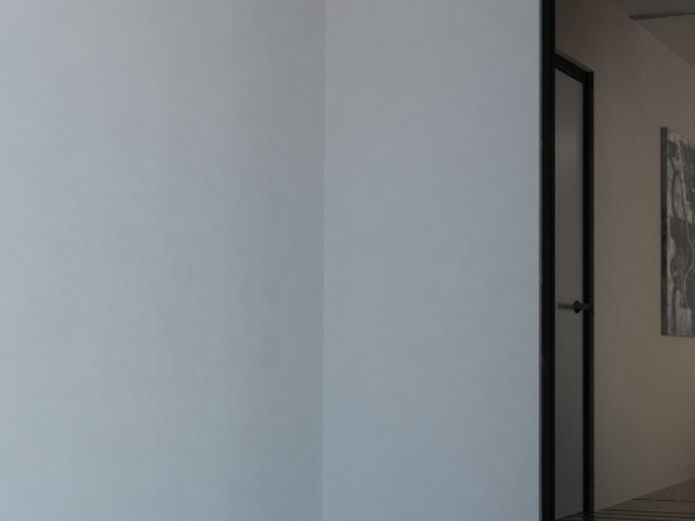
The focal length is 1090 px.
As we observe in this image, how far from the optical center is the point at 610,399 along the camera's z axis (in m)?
5.20

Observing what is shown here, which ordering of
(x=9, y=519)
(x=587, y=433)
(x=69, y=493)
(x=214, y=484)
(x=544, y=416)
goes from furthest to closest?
(x=587, y=433) → (x=544, y=416) → (x=214, y=484) → (x=69, y=493) → (x=9, y=519)

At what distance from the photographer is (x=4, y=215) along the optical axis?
241cm

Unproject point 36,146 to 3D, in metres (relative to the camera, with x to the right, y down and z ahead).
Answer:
(-0.68, -0.25, 2.52)

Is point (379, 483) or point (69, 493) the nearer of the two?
point (69, 493)

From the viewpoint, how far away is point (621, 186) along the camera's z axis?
17.8 feet

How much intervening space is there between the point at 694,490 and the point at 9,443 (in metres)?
4.32

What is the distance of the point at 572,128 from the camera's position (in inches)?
198

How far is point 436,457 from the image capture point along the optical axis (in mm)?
3562

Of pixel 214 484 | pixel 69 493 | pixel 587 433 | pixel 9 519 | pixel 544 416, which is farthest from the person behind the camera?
pixel 587 433

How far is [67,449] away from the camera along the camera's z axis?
101 inches

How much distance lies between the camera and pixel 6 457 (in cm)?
238

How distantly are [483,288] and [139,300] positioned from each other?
1.20 meters

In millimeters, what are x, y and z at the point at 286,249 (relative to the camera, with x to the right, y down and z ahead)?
(-191, -34, 3554)

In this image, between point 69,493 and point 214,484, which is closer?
point 69,493

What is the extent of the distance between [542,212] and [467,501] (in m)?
0.98

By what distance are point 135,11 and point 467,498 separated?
5.88ft

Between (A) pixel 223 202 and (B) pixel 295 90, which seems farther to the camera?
(B) pixel 295 90

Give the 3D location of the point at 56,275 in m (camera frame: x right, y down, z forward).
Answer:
(-0.65, 0.04, 2.55)

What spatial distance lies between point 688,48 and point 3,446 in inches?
193

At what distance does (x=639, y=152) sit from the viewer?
18.6ft

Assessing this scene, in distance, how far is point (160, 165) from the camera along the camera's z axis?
294cm

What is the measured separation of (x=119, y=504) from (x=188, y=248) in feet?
2.37
